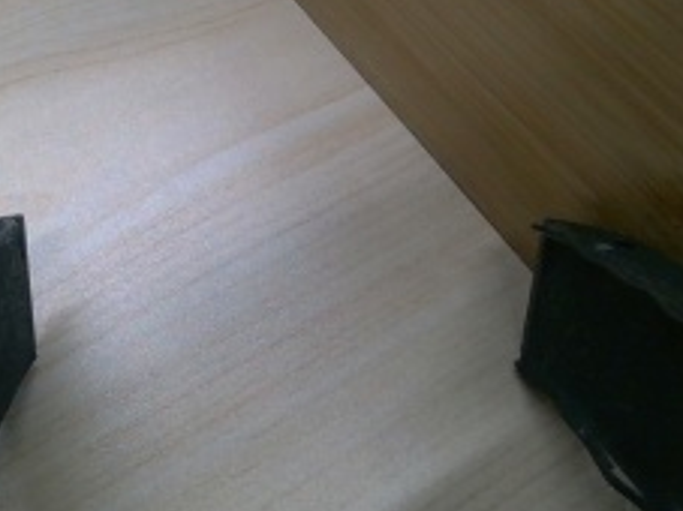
(1) I need to know: is the spot at (491, 130) nearer the camera than the box wall located at (567, 46) is? (Y/N)
Solution: N
(2) What's the z-distance of the spot at (272, 127) from the camera? I need it in centimetres.
Solution: 15.9
(3) Can you estimate how far the box wall located at (567, 46) is from the spot at (293, 344)? I need it in centimetres.
Solution: 7.5
(4) The spot at (145, 395) and the spot at (106, 431): distance? I need it in centimetres.
Solution: 1.0
(5) Checking: how far is the spot at (145, 395) from my camera right now? I need it in centimetres.
Solution: 12.7
(6) Report the depth value at the spot at (106, 431). I need it in centimetres.
Solution: 12.3
(7) Has the spot at (293, 464) got more than 17 cm of space between it and the camera? (Y/N)
Solution: N
